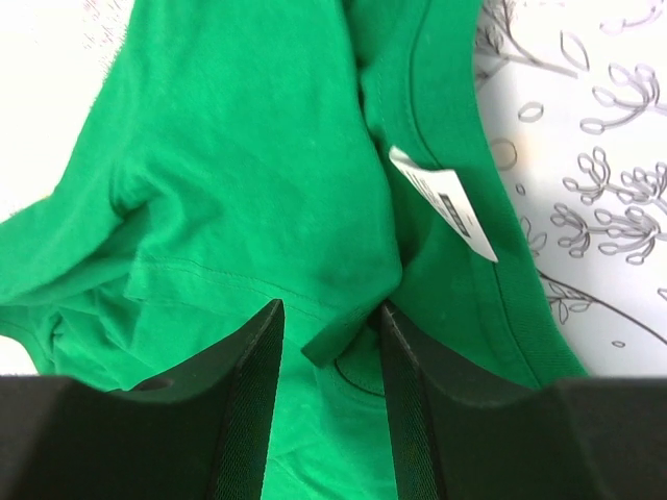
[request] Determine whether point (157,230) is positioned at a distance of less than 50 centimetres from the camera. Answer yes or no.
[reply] Yes
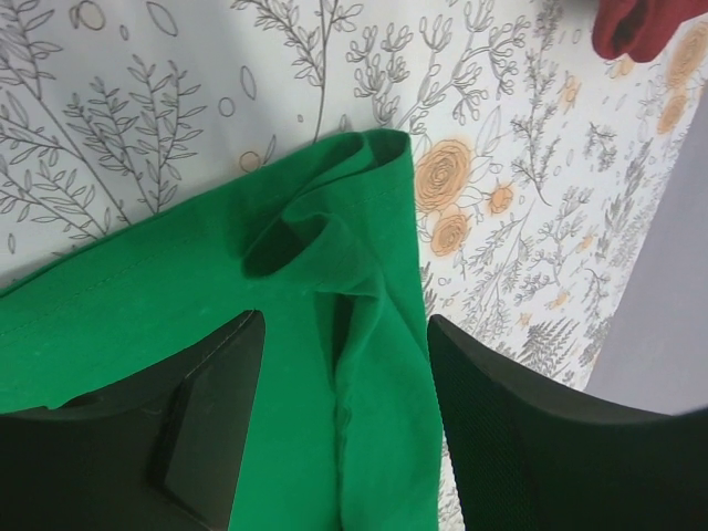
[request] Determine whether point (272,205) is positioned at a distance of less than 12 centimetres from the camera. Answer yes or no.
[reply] No
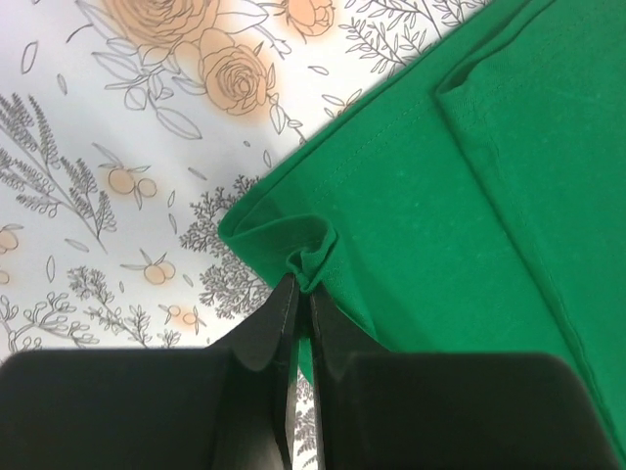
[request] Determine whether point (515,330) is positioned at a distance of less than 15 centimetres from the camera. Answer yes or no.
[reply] No
